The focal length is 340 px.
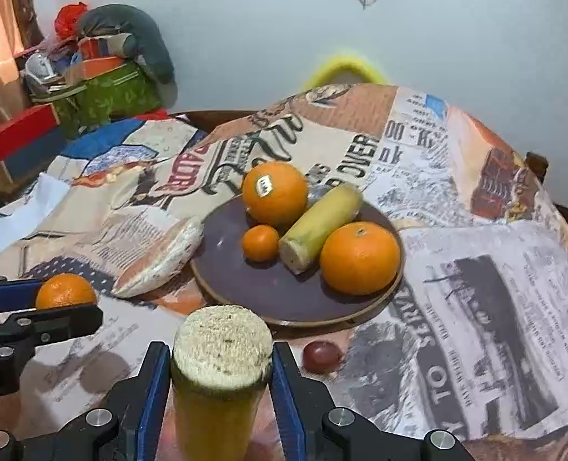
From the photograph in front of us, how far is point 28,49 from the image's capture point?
1.351 meters

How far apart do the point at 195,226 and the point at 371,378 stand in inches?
7.44

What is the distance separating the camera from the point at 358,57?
1.326 metres

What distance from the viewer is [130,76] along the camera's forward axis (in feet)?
4.785

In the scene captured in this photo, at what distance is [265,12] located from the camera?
51.36 inches

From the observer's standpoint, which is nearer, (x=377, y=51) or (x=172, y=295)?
(x=172, y=295)

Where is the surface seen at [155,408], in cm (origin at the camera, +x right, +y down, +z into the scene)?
(-3.3, 4.7, 7.7)

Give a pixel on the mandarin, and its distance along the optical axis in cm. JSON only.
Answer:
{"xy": [66, 290], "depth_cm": 15.5}

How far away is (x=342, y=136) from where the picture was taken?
0.549 meters

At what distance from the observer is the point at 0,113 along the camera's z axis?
122.3cm

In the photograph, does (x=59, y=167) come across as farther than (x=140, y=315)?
Yes

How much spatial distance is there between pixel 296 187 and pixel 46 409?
284 millimetres

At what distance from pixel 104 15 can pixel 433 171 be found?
1.665 m

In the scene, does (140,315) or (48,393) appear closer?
(48,393)

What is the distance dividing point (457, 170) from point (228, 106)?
55.25 inches

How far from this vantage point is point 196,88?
5.353 ft

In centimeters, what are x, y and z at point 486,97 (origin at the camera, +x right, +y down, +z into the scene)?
(90.0, -58.4, 122.2)

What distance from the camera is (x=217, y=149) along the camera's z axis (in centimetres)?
47.9
